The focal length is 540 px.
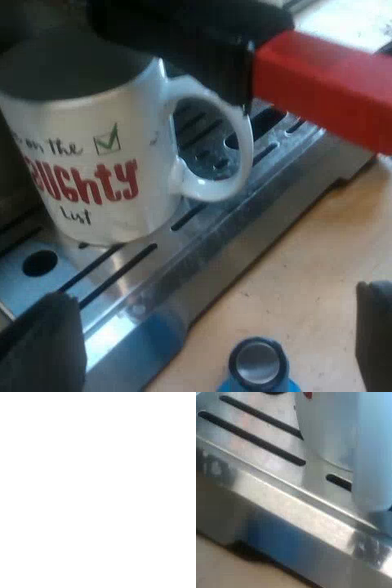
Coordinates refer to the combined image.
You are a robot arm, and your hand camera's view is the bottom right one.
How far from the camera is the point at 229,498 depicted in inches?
9.68

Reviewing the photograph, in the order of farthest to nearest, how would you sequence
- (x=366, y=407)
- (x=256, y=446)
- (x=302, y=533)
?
(x=256, y=446), (x=302, y=533), (x=366, y=407)

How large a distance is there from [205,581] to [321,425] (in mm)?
104

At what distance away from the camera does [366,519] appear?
222mm

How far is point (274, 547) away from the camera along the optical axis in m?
0.246

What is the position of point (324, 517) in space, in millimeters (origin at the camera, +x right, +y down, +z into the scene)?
(13, 12, 227)

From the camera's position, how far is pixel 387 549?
0.212m

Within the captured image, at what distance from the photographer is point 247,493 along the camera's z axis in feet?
0.790

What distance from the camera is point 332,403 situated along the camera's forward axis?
21.2 centimetres

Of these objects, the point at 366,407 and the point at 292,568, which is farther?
the point at 292,568

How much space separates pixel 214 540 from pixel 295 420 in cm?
7.8

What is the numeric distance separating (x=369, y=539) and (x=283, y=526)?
38mm

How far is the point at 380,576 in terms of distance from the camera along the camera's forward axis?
210mm

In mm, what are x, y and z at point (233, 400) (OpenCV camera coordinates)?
(-32, -47, 286)

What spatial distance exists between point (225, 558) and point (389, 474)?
13.3 cm

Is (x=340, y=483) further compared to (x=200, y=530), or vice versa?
(x=200, y=530)

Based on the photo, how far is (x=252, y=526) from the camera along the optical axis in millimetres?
245
